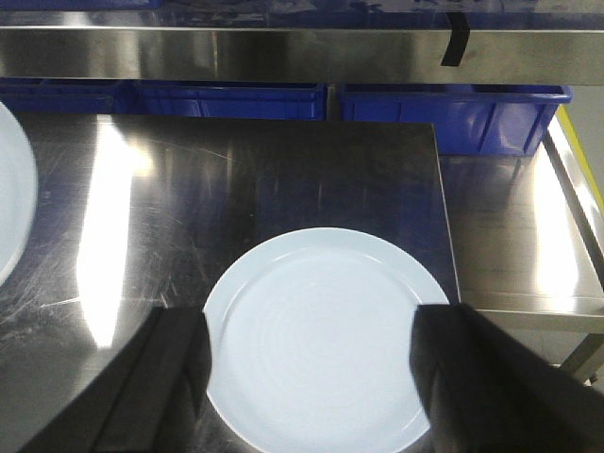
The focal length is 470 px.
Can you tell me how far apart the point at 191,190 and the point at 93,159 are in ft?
0.39

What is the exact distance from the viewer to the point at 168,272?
1.283 feet

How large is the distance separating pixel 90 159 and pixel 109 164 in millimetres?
25

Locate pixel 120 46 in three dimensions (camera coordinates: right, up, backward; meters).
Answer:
(-0.182, 0.169, -0.480)

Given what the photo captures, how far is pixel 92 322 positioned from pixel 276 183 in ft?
0.66

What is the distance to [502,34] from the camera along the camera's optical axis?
0.44 meters

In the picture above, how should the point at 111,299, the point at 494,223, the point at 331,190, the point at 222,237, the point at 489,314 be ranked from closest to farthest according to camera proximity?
the point at 111,299, the point at 222,237, the point at 331,190, the point at 489,314, the point at 494,223

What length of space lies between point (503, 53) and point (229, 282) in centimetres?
33.7

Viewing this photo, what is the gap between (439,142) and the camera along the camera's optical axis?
3.529ft

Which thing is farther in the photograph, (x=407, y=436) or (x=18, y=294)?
(x=18, y=294)

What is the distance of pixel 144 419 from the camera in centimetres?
7.1

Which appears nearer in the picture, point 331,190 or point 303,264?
point 303,264

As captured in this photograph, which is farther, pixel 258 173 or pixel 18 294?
pixel 258 173

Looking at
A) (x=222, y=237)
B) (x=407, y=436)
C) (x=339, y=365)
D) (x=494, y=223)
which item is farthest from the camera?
(x=494, y=223)

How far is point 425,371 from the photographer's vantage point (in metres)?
0.10

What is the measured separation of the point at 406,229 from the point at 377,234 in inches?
1.06

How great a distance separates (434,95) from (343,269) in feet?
2.32

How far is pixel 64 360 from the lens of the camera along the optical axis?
34.0 cm

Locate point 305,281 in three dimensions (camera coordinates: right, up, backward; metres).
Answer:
(0.005, -0.056, -0.377)

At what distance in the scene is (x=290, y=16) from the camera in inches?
18.61

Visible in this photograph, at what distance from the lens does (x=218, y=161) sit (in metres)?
0.48

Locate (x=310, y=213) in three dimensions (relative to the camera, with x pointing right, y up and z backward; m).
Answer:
(0.011, -0.001, -0.432)

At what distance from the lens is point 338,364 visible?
330 mm
